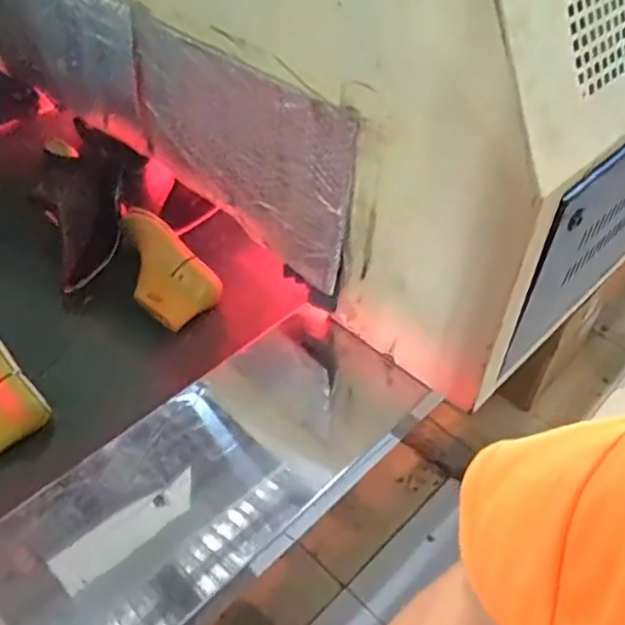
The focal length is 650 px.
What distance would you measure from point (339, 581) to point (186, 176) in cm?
93.4

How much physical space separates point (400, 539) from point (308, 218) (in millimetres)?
951

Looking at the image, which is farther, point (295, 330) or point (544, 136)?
point (295, 330)

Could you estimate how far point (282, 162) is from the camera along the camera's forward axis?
81.8 cm

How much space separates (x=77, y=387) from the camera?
1.064 m

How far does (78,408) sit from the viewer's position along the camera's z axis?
3.447 feet

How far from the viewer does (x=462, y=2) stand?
525 millimetres

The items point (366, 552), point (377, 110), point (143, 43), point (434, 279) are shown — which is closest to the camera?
point (377, 110)

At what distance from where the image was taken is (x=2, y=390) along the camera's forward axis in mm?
816

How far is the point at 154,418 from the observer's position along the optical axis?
80.9cm

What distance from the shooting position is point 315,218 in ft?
2.664

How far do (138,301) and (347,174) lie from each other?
15.71 inches

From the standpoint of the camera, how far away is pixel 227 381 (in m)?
1.312

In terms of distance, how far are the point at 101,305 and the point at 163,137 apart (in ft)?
0.896

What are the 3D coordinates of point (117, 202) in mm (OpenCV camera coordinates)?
(-328, -185, 1093)

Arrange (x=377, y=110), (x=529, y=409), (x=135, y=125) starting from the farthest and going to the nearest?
1. (x=529, y=409)
2. (x=135, y=125)
3. (x=377, y=110)

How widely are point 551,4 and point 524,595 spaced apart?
0.491 meters

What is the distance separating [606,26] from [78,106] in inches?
35.00

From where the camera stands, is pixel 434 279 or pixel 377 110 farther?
pixel 434 279

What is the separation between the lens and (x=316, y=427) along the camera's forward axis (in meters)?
1.101

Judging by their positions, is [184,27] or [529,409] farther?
[529,409]

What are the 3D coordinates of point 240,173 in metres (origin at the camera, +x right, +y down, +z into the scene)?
(-0.098, -0.190, 0.890)

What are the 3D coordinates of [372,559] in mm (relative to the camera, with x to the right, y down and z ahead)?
(135, 554, 1460)
